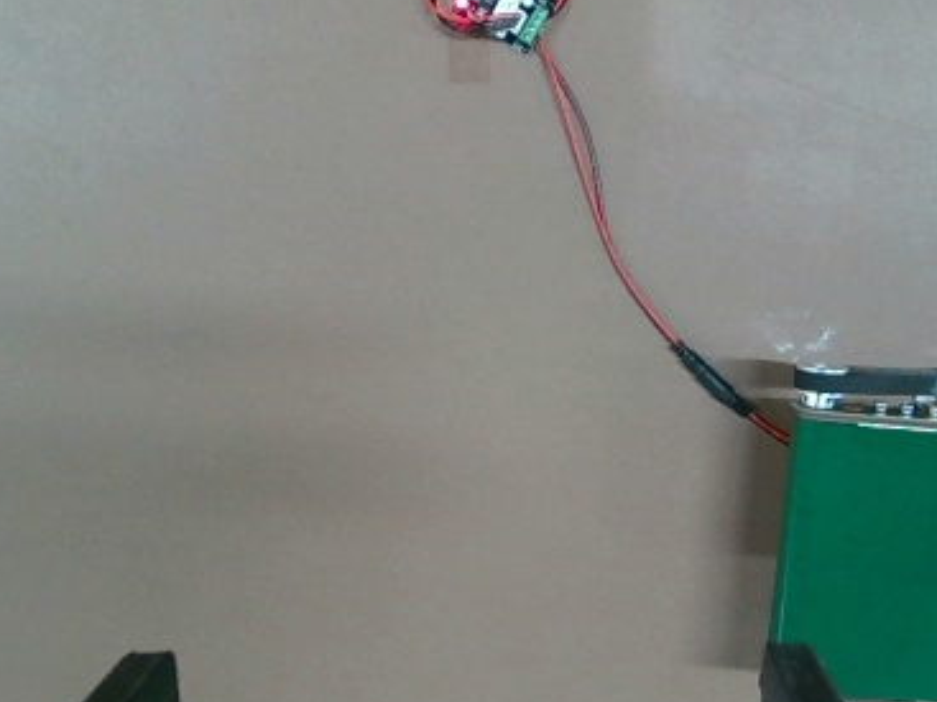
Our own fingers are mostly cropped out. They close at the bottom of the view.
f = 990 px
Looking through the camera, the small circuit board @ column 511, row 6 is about 55 centimetres away.
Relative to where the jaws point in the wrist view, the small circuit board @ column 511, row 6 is 19 centimetres up.
